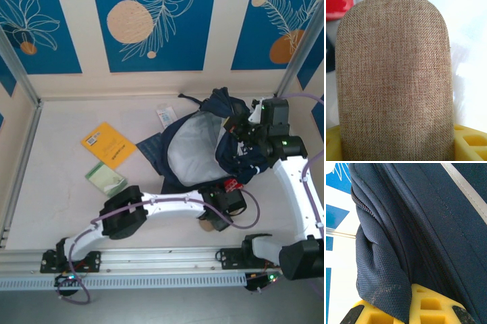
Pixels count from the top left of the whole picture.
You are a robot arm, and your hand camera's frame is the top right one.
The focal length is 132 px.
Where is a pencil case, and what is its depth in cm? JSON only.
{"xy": [395, 84], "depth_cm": 6.0}
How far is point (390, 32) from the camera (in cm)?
6.1
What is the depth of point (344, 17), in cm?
6.4
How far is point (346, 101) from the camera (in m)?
0.06
